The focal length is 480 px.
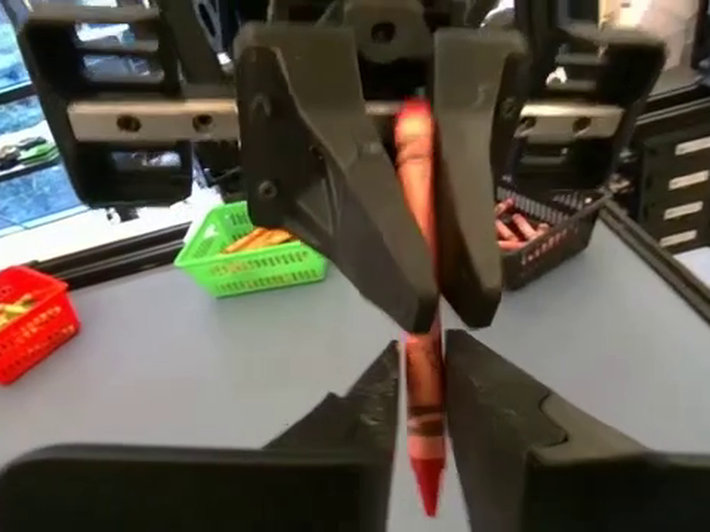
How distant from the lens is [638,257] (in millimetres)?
395

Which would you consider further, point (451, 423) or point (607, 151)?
point (607, 151)

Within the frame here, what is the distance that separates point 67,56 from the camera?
127 millimetres

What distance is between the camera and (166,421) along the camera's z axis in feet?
1.257

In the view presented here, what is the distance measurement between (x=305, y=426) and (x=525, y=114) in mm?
131

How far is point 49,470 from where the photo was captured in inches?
1.39

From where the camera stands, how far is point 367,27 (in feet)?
0.460

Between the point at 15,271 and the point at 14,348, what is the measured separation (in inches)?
5.38

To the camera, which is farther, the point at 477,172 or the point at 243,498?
the point at 477,172

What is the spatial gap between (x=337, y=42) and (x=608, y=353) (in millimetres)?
297

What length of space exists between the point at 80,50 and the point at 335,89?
6.8cm

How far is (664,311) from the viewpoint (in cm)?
34.3

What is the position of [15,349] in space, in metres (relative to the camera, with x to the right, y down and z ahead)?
(-0.339, 0.084, 0.478)

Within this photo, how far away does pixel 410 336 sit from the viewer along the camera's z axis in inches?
3.92

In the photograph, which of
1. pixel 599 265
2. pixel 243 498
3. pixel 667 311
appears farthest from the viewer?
pixel 599 265

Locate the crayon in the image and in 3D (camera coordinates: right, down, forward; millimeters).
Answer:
[414, 148], at (14, -27, 112)

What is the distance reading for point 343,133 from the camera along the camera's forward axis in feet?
0.371

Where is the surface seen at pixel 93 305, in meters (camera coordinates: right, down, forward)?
(-0.308, 0.046, 0.566)
